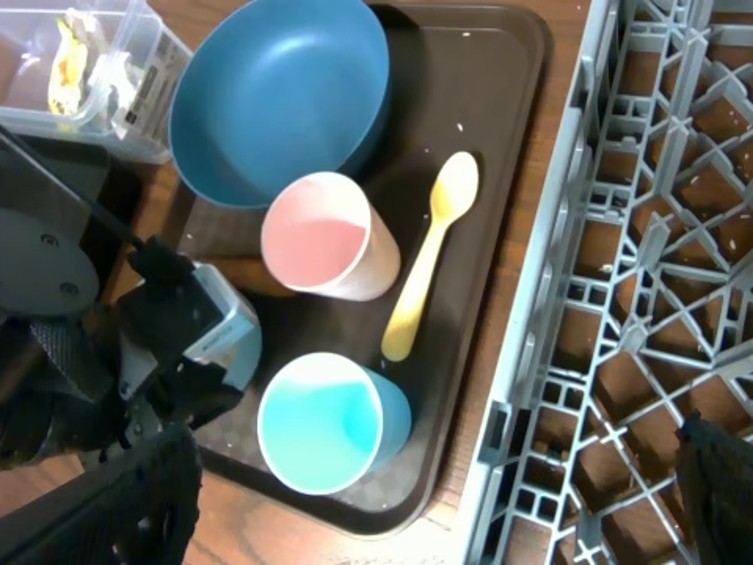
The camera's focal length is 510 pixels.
Measured at the fingertips, my distance to the black tray at (469, 49) is 39.1 centimetres.
Projected onto the approach axis, the distance from the fingertips to the dark blue bowl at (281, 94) comes to 41.5 centimetres.
To line the gripper up with the dark blue bowl, it needs to move 13.6 centimetres left.
Seen from the hand camera, aiming at the dark blue bowl calls for a shift up.
